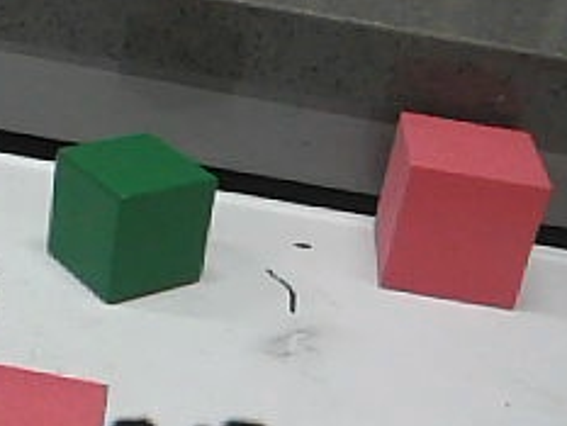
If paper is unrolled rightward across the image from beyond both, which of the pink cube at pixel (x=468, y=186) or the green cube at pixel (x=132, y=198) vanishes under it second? The pink cube
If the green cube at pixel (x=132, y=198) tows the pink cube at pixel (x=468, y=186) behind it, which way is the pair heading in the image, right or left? Left
